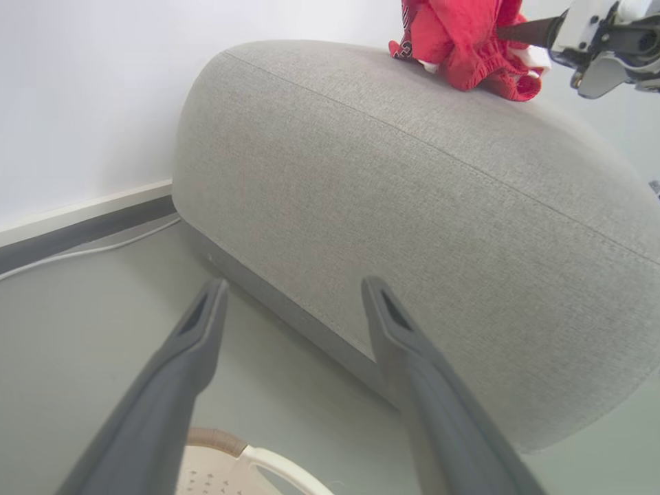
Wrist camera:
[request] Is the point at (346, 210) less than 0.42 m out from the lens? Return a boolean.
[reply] True
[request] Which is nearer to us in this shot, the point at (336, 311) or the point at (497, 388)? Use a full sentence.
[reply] Out of the point at (336, 311) and the point at (497, 388), closest to the camera is the point at (497, 388).
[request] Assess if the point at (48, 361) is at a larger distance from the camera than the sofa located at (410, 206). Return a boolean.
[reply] True
